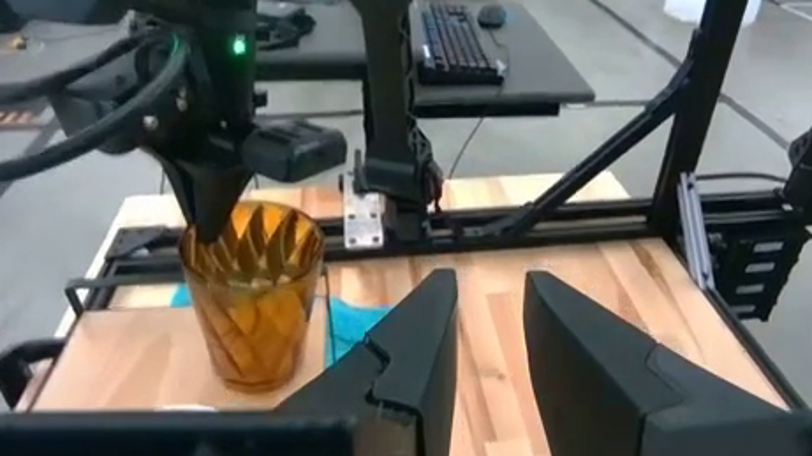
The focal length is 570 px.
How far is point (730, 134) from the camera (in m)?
2.814
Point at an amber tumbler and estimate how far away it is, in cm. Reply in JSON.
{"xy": [242, 328], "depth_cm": 36.7}
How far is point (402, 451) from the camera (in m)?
0.036
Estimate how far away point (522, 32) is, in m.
1.308
